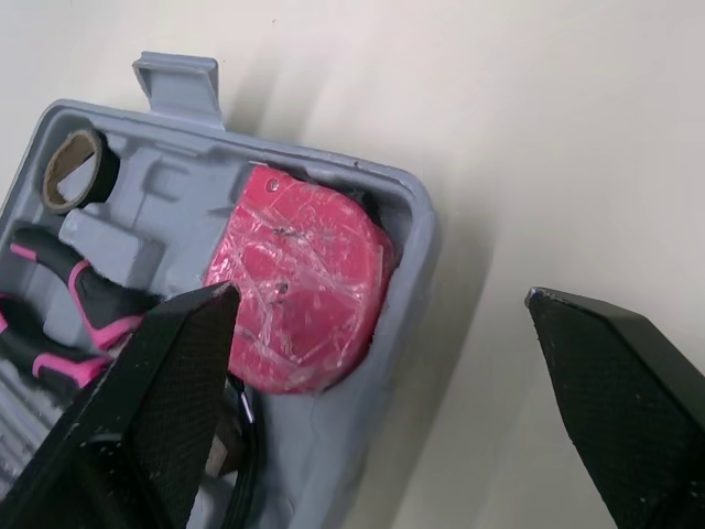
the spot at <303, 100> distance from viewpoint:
16.6 cm
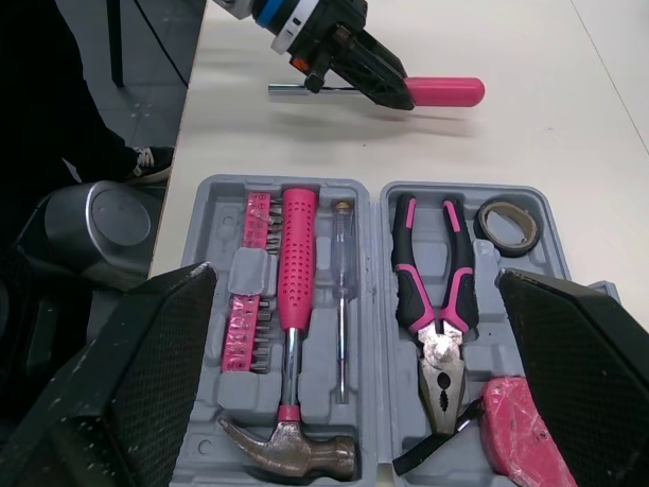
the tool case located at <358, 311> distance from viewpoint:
24.6 cm
